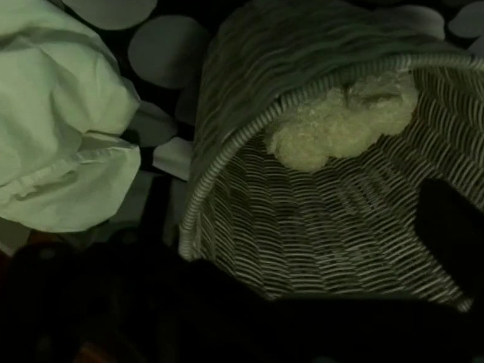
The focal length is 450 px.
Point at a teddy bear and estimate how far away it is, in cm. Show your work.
Location: (334, 128)
Endpoints: (267, 150), (418, 94)
Apparent span = sqrt((418 - 267)^2 + (150 - 94)^2) = 161 px
Physical span: about 15.8 cm
Depth = focal length * physical span / apparent span = 450 * 15.8 / 161 = 44.2 cm
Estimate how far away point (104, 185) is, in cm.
53.4
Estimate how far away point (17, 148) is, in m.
0.43
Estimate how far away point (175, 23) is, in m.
0.49
